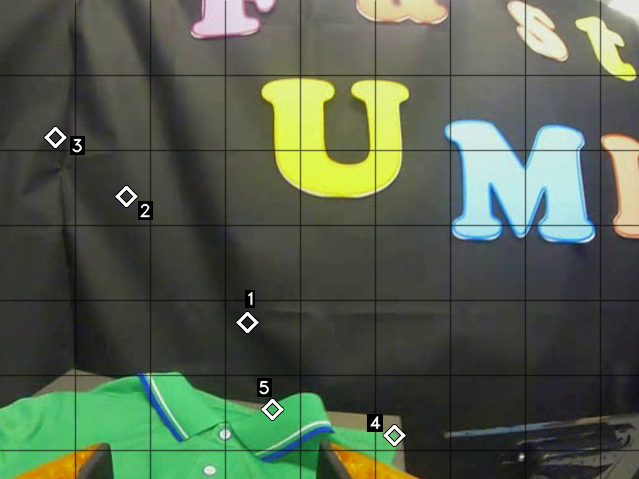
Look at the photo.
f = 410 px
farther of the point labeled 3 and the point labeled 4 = point labeled 3
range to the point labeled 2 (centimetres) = 81.2
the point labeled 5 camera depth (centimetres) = 28.9
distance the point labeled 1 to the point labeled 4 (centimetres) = 59.9
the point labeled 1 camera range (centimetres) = 88.6
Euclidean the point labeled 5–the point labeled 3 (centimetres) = 81.1
